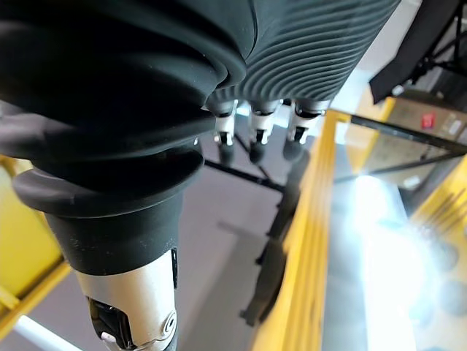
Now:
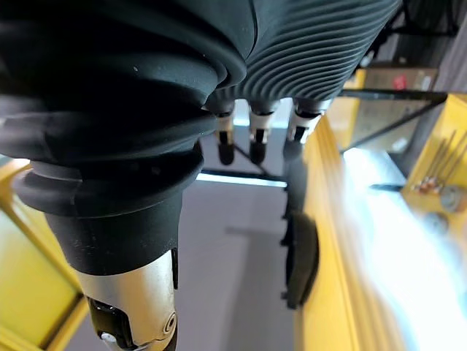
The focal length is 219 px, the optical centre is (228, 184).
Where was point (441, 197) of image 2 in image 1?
[431, 251]
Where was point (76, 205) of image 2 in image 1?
on the gripper
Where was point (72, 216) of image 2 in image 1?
on the gripper
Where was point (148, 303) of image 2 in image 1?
moved
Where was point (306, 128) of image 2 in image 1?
on the gripper
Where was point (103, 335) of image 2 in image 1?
on the gripper
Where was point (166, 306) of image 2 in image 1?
on the gripper
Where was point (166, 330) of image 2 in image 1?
on the gripper
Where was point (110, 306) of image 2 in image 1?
on the gripper
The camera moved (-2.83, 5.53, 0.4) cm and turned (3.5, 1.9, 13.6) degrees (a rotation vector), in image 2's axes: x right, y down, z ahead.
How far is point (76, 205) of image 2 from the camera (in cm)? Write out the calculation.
Same point in image 1: it moves with the camera, so can't triangulate
Depth by eye ≈ 5.8 cm
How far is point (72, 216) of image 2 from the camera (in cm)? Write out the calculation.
Same point in image 1: it moves with the camera, so can't triangulate
Depth by eye ≈ 6.1 cm
